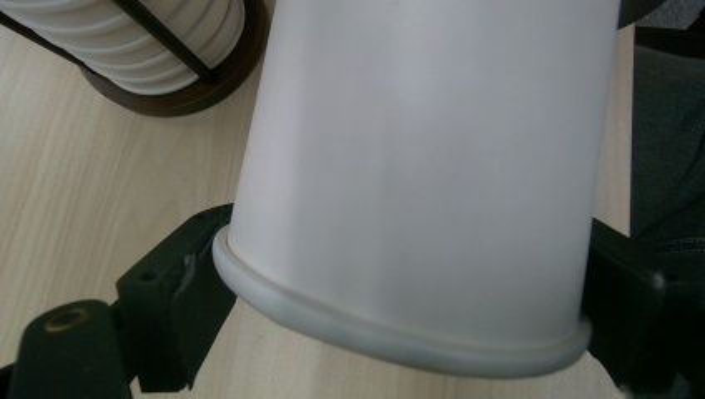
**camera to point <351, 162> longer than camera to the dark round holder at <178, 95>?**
No

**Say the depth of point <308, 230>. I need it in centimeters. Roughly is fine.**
Approximately 6 centimeters

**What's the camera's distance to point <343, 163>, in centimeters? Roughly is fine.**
Approximately 6 centimeters

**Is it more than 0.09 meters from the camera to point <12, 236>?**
Yes

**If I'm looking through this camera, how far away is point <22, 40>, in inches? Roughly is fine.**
Approximately 8 inches

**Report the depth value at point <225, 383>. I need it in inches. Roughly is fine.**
Approximately 7 inches

